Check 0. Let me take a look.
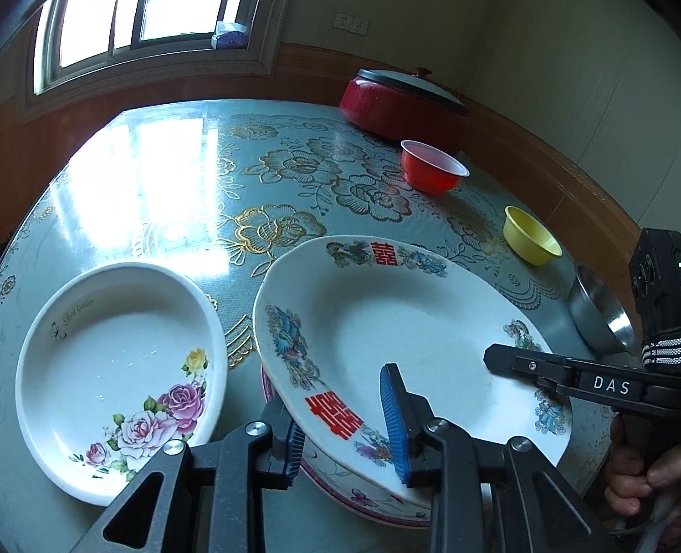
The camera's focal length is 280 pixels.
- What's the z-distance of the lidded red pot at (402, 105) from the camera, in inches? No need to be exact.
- Approximately 20 inches
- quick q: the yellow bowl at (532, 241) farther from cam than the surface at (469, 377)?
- Yes
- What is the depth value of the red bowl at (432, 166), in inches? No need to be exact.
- Approximately 14 inches
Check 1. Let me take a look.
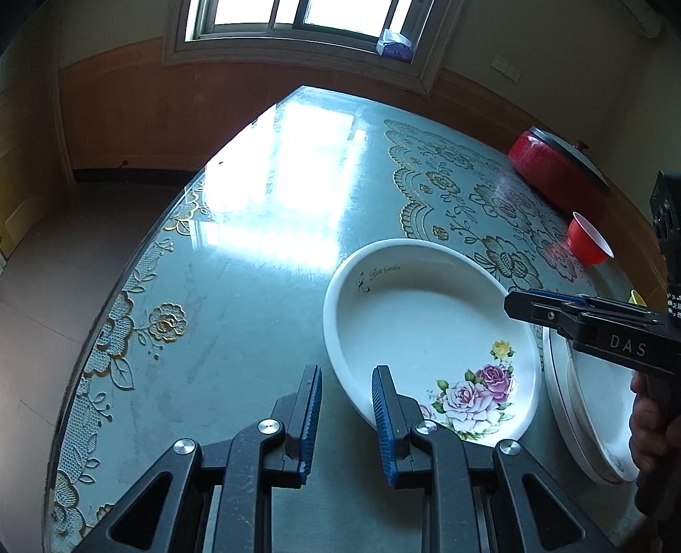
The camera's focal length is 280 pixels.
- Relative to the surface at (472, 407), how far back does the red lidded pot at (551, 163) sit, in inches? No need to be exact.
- Approximately 13 inches
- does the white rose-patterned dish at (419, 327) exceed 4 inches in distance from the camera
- Yes
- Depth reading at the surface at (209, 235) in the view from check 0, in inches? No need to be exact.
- Approximately 9 inches
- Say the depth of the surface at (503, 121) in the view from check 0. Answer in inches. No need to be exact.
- Approximately 46 inches
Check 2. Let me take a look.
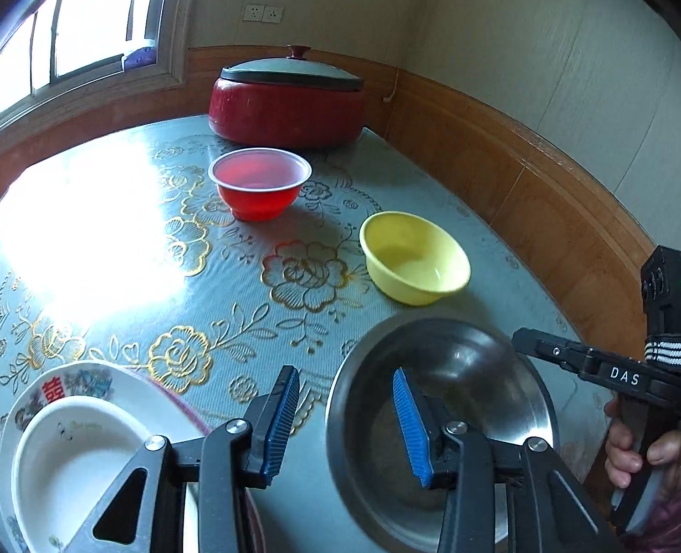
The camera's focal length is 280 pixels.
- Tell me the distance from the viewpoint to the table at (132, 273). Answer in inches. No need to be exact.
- Approximately 9 inches
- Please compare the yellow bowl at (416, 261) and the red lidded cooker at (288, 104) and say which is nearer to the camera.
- The yellow bowl
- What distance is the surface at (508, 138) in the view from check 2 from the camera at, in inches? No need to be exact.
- Approximately 35 inches
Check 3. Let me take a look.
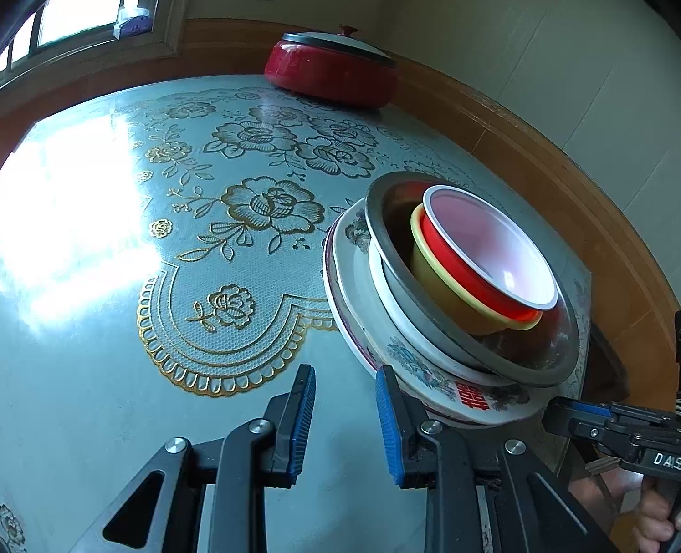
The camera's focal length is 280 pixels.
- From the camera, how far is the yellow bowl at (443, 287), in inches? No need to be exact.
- Approximately 5 inches
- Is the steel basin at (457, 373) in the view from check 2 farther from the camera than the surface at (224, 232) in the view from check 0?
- No
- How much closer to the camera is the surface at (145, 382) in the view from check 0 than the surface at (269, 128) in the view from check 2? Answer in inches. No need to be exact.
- 12 inches
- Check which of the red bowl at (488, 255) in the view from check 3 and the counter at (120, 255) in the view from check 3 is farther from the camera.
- The red bowl
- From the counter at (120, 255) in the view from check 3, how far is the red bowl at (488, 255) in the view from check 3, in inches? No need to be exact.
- Approximately 11 inches
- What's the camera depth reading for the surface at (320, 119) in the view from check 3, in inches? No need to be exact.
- Approximately 17 inches
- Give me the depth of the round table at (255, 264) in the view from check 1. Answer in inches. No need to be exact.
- Approximately 7 inches
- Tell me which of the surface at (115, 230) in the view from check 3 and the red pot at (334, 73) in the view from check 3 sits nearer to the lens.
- The surface at (115, 230) in the view from check 3
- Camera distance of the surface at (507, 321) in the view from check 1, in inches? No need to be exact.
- Approximately 7 inches
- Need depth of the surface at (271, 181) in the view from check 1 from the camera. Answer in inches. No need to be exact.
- Approximately 10 inches
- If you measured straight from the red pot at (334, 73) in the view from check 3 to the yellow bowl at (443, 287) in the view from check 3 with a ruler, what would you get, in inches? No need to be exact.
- Approximately 22 inches
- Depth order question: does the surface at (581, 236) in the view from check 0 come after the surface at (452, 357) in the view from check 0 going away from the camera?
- Yes
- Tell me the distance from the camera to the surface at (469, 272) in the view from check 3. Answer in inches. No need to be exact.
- Approximately 5 inches
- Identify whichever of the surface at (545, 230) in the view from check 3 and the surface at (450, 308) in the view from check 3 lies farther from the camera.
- The surface at (545, 230) in the view from check 3
